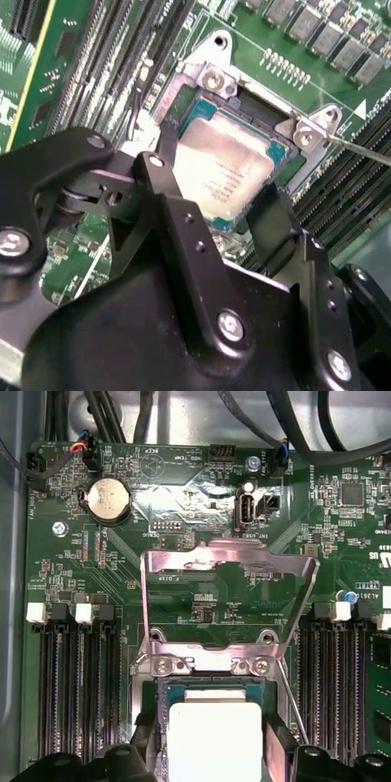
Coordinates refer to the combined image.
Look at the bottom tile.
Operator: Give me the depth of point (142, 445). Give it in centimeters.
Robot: Approx. 16.1 cm.
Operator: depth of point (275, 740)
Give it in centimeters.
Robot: Approx. 12.3 cm.
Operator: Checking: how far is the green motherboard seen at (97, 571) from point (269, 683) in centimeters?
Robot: Approx. 9.9 cm.
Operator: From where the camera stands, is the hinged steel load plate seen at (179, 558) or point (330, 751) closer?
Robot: The hinged steel load plate seen at (179, 558).
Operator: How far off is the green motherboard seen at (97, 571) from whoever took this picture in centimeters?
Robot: Approx. 15.7 cm.
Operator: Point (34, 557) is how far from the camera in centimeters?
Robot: Approx. 15.5 cm.
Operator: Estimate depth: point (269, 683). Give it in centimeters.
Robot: Approx. 15.7 cm.
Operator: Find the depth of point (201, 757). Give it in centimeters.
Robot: Approx. 13.6 cm.
